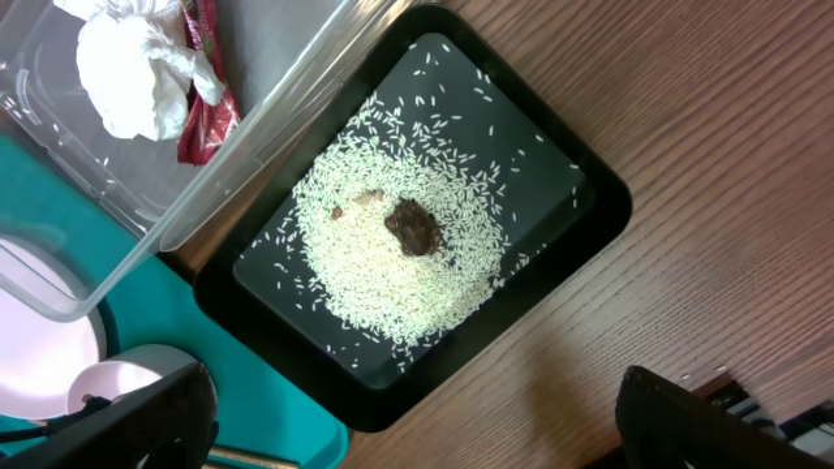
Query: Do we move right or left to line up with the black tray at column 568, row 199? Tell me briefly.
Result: Confirmed: right.
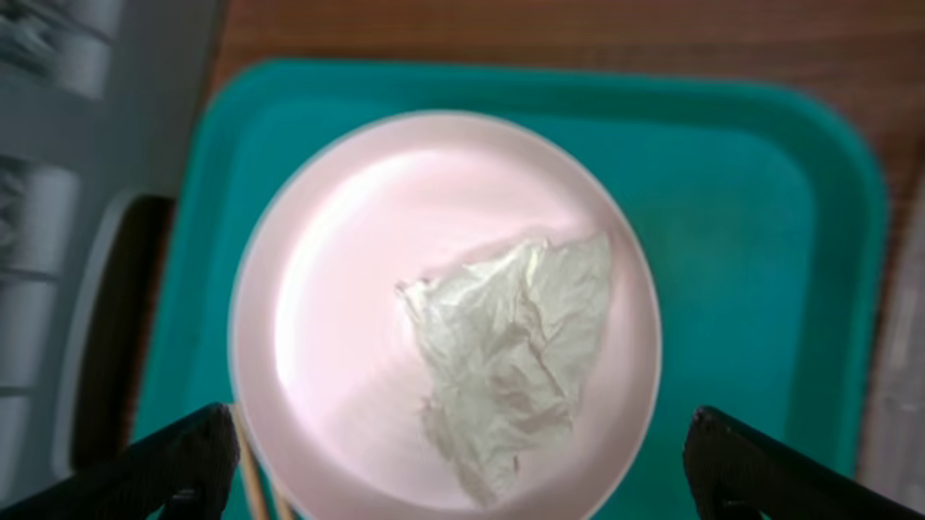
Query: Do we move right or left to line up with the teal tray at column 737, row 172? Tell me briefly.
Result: Confirmed: right.
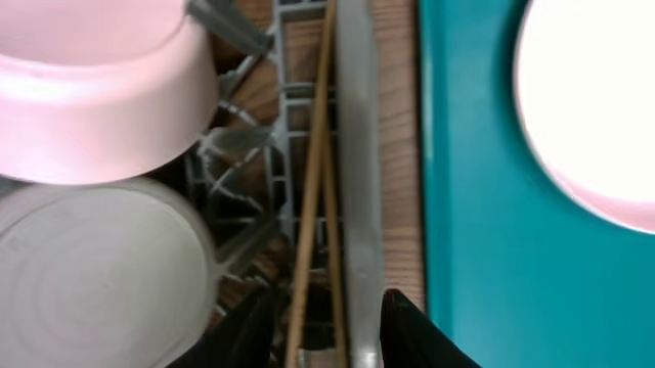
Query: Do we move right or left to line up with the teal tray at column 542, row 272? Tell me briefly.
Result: Confirmed: right.
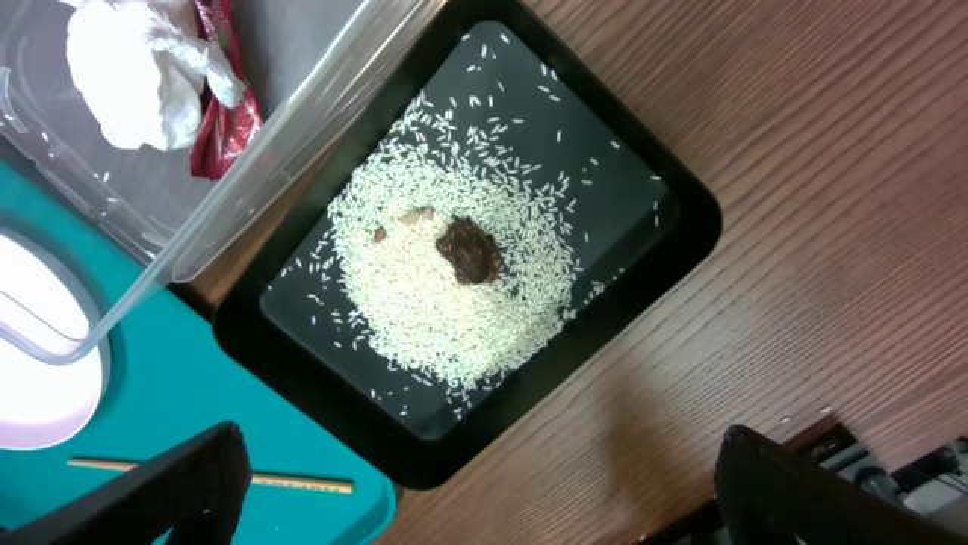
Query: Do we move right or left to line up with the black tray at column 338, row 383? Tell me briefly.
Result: Confirmed: left.
